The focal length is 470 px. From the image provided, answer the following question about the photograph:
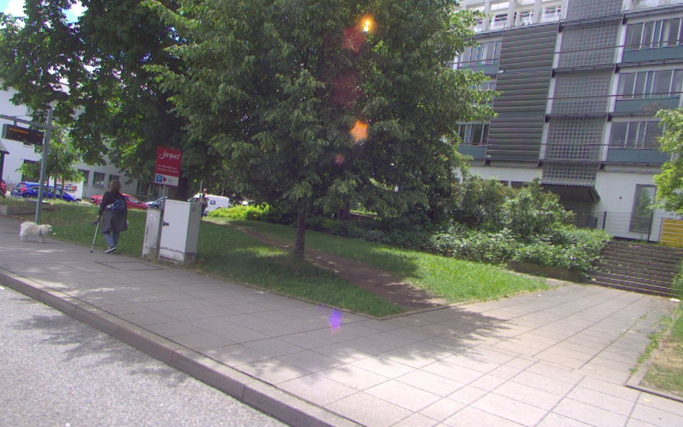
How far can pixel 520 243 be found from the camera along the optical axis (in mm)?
19356

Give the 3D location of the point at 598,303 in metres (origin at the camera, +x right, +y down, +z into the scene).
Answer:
(6.40, 2.17, 11.79)

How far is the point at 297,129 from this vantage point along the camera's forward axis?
8.01 metres

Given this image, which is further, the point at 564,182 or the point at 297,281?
the point at 564,182

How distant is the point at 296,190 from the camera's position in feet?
26.6

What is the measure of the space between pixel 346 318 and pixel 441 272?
252 inches

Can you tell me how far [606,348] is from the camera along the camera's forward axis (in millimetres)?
6667

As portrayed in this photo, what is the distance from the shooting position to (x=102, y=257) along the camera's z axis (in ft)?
31.8

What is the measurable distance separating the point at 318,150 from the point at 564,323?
206 inches

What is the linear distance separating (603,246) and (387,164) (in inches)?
490

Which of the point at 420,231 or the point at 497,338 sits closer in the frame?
the point at 497,338

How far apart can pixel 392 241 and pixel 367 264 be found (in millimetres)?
9295

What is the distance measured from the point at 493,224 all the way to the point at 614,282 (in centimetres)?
619

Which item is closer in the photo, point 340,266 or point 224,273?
point 224,273

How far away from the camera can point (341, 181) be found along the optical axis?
29.1ft

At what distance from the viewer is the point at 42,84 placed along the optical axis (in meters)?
18.9

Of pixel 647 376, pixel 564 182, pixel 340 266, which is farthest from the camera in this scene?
pixel 564 182

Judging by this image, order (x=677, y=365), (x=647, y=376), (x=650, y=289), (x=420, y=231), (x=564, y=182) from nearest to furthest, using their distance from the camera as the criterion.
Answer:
(x=647, y=376) → (x=677, y=365) → (x=650, y=289) → (x=420, y=231) → (x=564, y=182)

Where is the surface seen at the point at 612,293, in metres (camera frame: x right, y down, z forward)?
(8.38, 2.39, 14.66)

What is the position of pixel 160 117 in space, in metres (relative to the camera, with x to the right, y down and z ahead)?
(-7.29, -3.70, 18.85)

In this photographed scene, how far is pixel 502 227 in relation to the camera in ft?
72.0

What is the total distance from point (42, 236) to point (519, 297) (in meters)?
11.2

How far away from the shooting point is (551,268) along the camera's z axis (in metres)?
17.3
